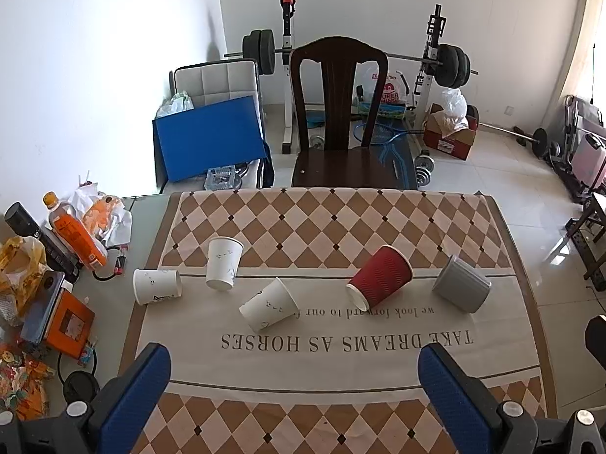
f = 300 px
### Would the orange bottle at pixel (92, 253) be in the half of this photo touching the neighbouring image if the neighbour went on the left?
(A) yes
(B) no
A

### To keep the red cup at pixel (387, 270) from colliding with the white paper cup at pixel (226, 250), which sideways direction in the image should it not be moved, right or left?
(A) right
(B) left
B

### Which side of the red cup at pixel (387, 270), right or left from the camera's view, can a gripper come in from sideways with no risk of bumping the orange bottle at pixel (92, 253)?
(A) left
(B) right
B

